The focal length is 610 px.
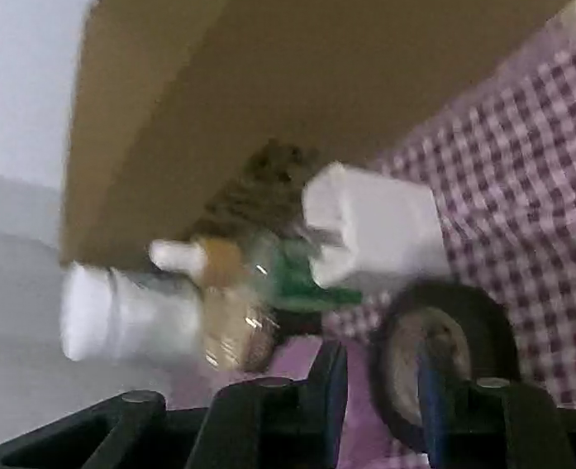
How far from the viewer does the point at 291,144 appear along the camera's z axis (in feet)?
0.833

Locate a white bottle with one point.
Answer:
(116, 315)

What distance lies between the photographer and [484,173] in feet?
0.733

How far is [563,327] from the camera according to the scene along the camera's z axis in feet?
0.601

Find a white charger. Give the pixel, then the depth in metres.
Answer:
(371, 230), 0.230 metres

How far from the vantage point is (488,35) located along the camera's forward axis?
209 mm

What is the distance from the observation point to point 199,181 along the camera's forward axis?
0.268 m

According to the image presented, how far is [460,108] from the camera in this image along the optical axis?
239mm

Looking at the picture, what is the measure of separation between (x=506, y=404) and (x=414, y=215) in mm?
152

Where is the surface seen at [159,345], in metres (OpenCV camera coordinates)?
(-0.069, 0.058, 0.321)

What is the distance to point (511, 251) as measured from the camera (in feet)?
0.679

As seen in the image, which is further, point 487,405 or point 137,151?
point 137,151

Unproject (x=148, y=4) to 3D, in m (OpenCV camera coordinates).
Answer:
(-0.107, -0.167, 0.432)

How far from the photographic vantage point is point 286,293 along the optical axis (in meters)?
0.260

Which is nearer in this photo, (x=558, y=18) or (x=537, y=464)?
(x=537, y=464)

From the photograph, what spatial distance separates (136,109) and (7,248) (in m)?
0.872

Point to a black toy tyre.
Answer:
[488,321]

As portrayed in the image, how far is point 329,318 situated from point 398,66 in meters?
0.122

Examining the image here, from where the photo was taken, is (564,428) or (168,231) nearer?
(564,428)

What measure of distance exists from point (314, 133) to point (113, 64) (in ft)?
0.778
